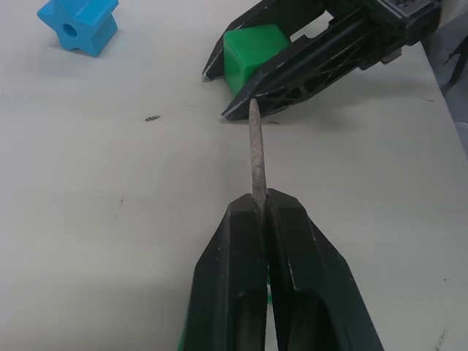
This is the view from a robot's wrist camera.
Operator: would the bright green plastic block near (249, 47) be more than 2 cm across
(Y/N)
Robot: Y
Operator: What's the depth to the bright green plastic block near (249, 47), in centimetres? Just the number.
Robot: 13.8
